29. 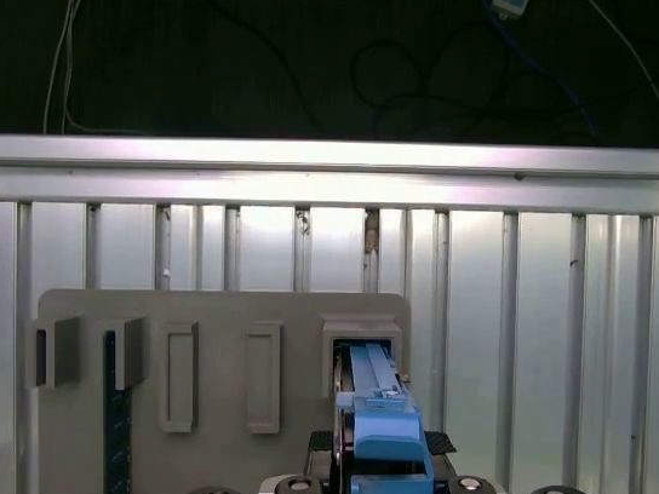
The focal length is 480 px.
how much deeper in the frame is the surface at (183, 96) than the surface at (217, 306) 843 millimeters
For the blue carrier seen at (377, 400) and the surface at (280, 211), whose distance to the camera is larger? The surface at (280, 211)
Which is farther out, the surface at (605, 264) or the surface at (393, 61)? The surface at (393, 61)
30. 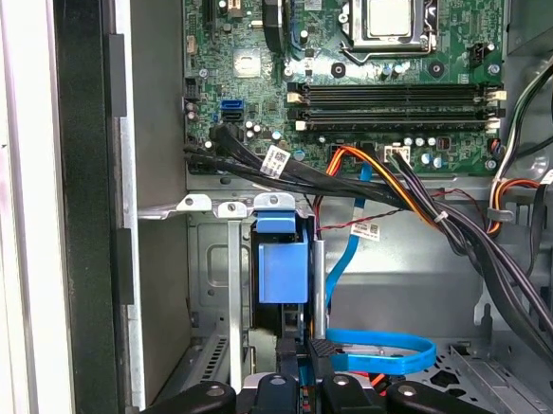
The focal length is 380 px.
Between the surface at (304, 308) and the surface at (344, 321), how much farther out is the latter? 154 millimeters
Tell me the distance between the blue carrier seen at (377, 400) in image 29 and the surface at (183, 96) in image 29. 1080 millimeters
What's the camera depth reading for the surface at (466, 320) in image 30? 319 millimeters
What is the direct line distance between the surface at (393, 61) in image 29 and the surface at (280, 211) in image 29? 933 millimeters
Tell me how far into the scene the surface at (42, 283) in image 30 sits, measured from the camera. 337 millimeters
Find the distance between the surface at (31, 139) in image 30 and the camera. 328 millimeters
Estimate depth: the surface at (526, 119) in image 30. 296 millimeters
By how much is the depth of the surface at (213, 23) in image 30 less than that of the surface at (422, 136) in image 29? 804 millimeters
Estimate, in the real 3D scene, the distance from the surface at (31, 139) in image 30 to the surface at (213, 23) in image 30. 189 millimeters
